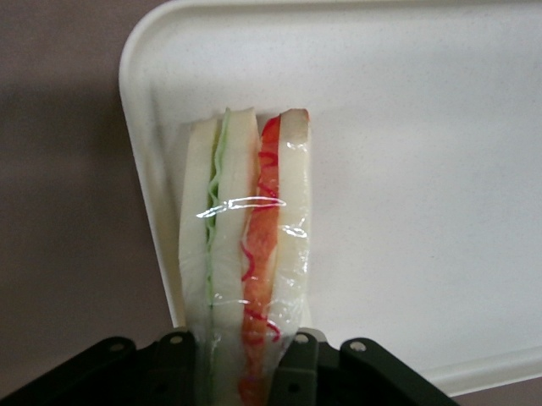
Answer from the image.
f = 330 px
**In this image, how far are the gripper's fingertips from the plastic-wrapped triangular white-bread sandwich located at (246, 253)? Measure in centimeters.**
Approximately 6.5 centimeters.

